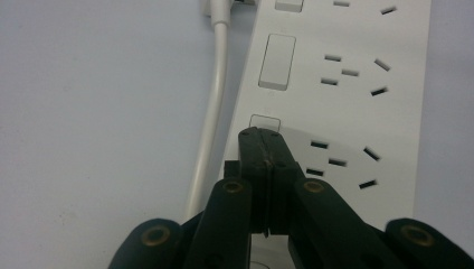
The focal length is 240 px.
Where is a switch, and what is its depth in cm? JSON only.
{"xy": [281, 46], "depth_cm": 12.2}
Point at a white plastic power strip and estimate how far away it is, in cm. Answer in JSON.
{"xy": [331, 85], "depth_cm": 11.6}
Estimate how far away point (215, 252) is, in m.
0.051
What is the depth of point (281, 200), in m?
0.075
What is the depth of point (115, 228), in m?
0.138
